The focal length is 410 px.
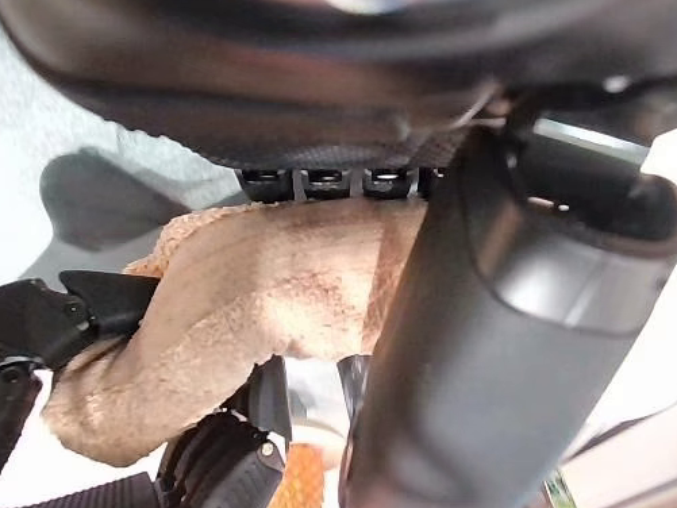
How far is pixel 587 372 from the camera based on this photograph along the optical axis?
6.5cm

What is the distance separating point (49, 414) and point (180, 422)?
0.042 m

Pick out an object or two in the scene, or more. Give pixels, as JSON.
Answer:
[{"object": "cloth", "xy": [249, 310]}]

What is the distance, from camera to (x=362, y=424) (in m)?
0.092

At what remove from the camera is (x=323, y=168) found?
0.087 m

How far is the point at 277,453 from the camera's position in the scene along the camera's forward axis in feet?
0.550

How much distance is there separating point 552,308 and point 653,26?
0.124ft

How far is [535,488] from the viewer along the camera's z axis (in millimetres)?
82

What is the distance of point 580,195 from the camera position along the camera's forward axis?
0.196ft

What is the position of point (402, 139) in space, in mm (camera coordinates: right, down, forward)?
(11, -19, 71)

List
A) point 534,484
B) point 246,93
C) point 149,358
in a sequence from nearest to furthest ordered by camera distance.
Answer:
1. point 246,93
2. point 534,484
3. point 149,358

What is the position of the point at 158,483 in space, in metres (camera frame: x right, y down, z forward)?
(-0.069, 0.089, 0.160)

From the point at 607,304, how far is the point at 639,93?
0.098ft

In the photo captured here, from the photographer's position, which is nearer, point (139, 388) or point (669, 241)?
point (669, 241)

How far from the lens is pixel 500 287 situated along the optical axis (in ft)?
0.205

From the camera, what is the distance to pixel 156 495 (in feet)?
0.514

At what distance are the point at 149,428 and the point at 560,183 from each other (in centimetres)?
15.0

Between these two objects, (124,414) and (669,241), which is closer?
(669,241)
